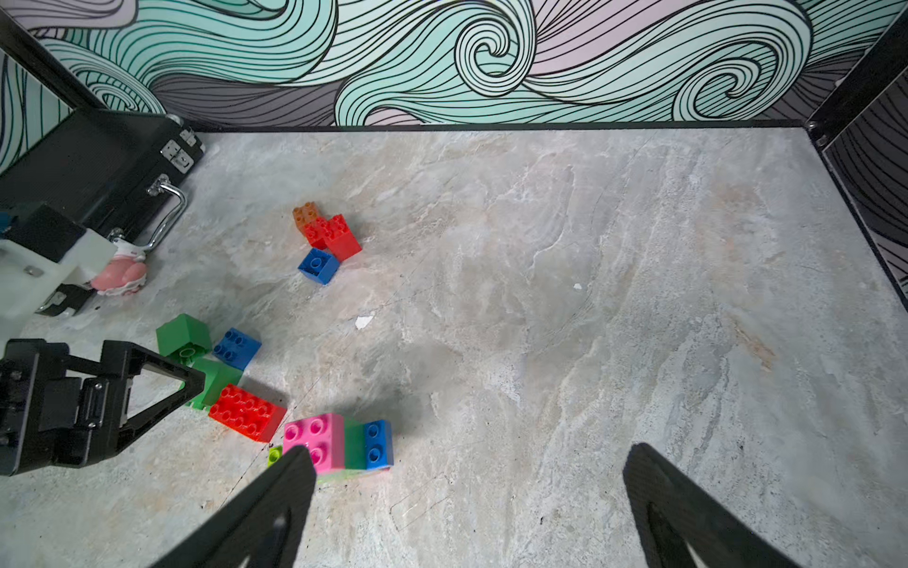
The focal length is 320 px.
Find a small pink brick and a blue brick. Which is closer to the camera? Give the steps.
Small pink brick: at (317, 432), depth ≈ 21.2 cm
Blue brick: at (238, 348), depth ≈ 34.6 cm
Compare the depths: 21.2 < 34.6
Closer to the camera: small pink brick
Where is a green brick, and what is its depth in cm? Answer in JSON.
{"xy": [222, 375], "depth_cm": 32.6}
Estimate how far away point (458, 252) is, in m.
0.404
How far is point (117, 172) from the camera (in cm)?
43.8
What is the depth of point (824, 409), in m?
0.292
